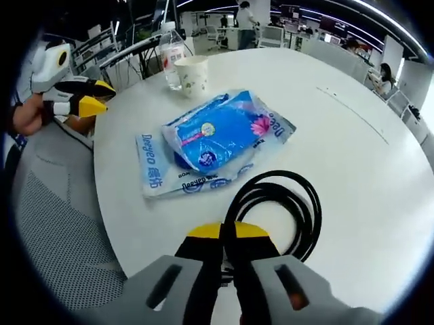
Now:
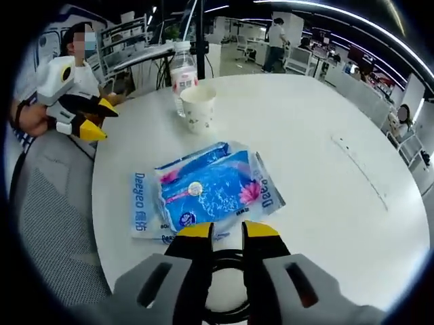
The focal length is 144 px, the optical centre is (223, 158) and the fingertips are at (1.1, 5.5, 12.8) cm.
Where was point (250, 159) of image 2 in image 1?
[253, 99]
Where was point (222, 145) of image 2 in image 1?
[222, 97]
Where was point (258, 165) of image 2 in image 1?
[261, 104]
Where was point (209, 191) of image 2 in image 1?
[221, 131]
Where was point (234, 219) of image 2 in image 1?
[252, 151]
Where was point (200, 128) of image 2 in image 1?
[197, 92]
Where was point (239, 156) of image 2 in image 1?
[242, 96]
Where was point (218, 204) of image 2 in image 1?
[233, 141]
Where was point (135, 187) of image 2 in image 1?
[145, 146]
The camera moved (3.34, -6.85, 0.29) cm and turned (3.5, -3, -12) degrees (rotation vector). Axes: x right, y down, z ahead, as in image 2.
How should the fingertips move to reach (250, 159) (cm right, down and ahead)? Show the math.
In image 1: (253, 99)
Lens distortion: too large to triangulate
Depth ≈ 19.7 cm
Right of the camera = (x − centre x) × depth ÷ focal length = (250 − 223) × 19.7 ÷ 144 = 3.7 cm
Down from the camera = (y − centre y) × depth ÷ focal length = (159 − 158) × 19.7 ÷ 144 = 0.1 cm
From the fingertips = (right, down, depth) − fingertips = (3.7, 0.1, 19.7) − (1.1, 5.5, 12.8) = (2.6, -5.4, 6.9) cm
Is that point where the fingertips would close? no
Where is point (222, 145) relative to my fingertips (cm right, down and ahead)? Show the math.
In image 1: (222, 97)
Lens distortion: too large to triangulate
Depth ≈ 23.5 cm
Right of the camera = (x − centre x) × depth ÷ focal length = (222 − 223) × 23.5 ÷ 144 = -0.2 cm
Down from the camera = (y − centre y) × depth ÷ focal length = (145 − 158) × 23.5 ÷ 144 = -2.1 cm
From the fingertips = (right, down, depth) − fingertips = (-0.2, -2.1, 23.5) − (1.1, 5.5, 12.8) = (-1.3, -7.6, 10.7) cm
Is that point where the fingertips would close? no
